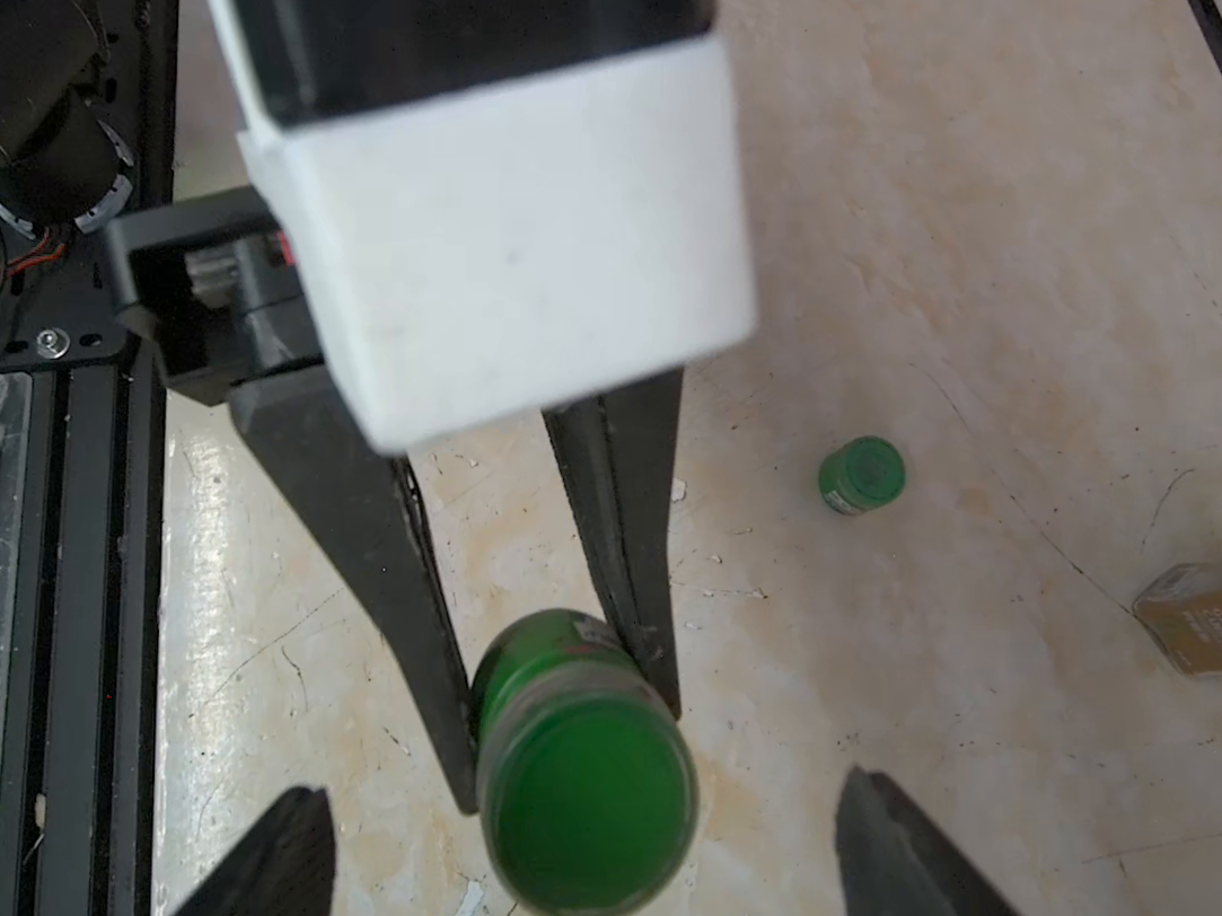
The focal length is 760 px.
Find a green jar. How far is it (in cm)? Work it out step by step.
Pixel: (589, 775)
Endpoints: (478, 770), (693, 762)
Size in the image = √((693 − 478)² + (770 − 762)²) = 215 px
Actual size ≈ 3.3 cm
Distance = focal length × actual size ÷ size in the image = 760 × 3.3 ÷ 215 = 11.7 cm
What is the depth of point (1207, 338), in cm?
46.9
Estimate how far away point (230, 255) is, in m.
0.117
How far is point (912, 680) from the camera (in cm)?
38.6
